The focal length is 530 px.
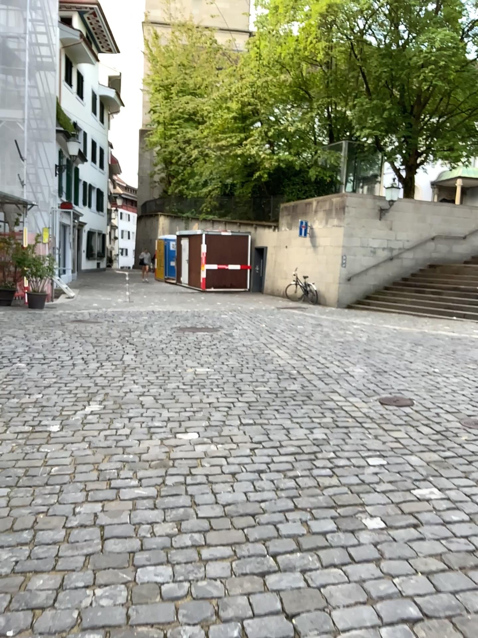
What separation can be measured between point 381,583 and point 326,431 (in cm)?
185

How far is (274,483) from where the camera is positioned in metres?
3.06

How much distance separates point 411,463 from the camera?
3.37 m

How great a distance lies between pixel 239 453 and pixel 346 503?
90cm

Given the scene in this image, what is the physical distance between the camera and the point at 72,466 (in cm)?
324

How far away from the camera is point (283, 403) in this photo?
15.4 ft

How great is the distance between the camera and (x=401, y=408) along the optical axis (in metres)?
4.61

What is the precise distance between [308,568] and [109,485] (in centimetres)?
126

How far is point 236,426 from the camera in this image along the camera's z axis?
4066mm

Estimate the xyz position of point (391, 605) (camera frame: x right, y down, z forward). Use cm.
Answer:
(57, 109, 202)

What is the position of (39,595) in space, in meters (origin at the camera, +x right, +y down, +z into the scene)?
(-0.77, 1.07, 2.05)

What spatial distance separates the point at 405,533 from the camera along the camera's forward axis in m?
2.52

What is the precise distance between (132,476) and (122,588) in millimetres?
1039

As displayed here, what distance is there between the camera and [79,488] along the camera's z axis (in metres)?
2.95

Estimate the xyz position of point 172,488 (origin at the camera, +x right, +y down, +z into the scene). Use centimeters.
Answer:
(-38, 95, 297)

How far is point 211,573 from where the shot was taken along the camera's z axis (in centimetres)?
220
